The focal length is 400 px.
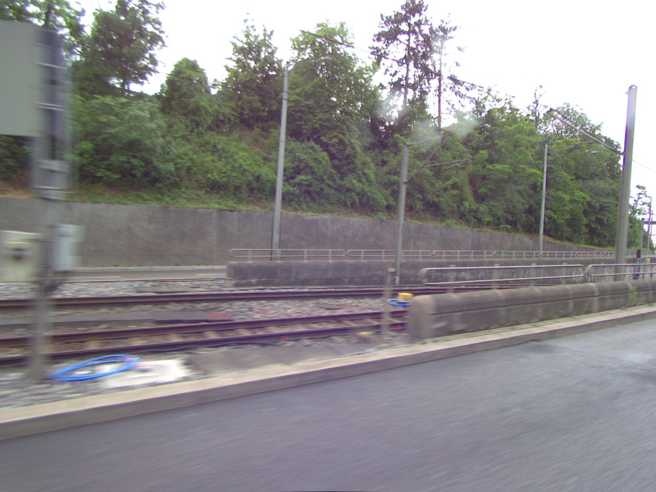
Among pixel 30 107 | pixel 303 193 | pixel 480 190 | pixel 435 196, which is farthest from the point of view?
pixel 480 190

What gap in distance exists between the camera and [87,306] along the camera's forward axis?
8514 millimetres

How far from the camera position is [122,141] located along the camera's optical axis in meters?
21.1

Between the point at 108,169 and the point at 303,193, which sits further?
the point at 303,193

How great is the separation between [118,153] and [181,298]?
13559mm

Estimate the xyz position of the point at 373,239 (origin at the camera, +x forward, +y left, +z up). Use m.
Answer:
(28.16, -3.18, 0.46)

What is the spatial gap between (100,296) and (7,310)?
1.69 metres

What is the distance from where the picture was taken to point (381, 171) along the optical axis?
32.2m

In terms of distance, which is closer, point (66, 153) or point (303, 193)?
point (66, 153)

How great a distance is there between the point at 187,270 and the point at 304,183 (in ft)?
40.4

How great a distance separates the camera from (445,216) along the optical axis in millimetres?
33181

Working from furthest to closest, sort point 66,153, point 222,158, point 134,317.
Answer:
1. point 222,158
2. point 134,317
3. point 66,153

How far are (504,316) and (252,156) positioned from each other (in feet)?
75.8

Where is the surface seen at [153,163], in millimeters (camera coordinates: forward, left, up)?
(22255, 9573, 4326)

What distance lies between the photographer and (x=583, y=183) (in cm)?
5901

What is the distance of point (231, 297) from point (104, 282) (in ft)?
13.9

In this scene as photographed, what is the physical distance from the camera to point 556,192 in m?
47.3

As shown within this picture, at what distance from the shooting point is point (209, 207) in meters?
22.0

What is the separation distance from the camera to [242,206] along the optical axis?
907 inches

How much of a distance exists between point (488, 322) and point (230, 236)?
58.1ft

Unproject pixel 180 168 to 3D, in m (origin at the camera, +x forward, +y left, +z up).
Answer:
(23.06, 8.40, 4.25)

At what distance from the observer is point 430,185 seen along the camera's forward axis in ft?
114

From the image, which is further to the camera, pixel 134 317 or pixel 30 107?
pixel 134 317
